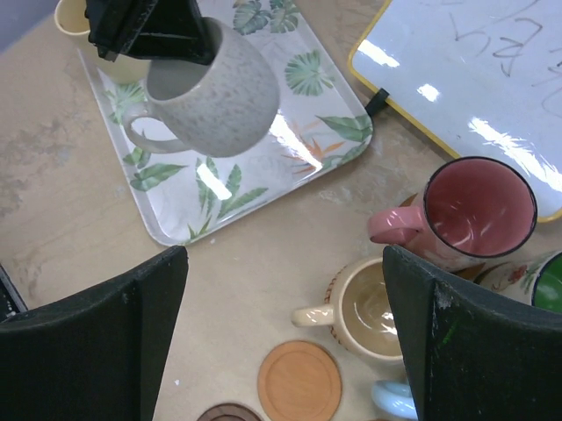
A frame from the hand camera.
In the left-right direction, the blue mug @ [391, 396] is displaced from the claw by 0.089 meters to the right.
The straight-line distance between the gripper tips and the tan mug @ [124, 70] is 0.446 meters.
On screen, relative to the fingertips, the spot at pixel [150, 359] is lower.
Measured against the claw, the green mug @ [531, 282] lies right.
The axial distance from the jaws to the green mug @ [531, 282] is 0.042 meters.
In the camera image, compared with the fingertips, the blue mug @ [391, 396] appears lower.
